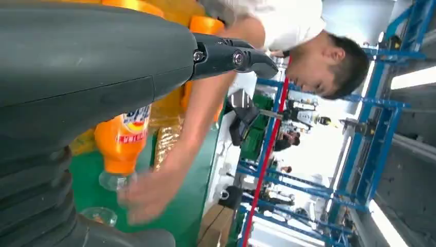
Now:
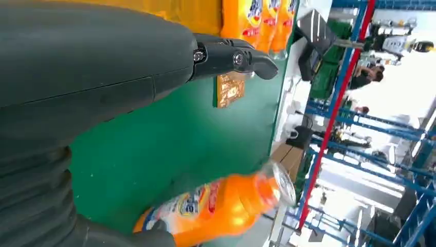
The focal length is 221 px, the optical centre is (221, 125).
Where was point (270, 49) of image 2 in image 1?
[205, 121]
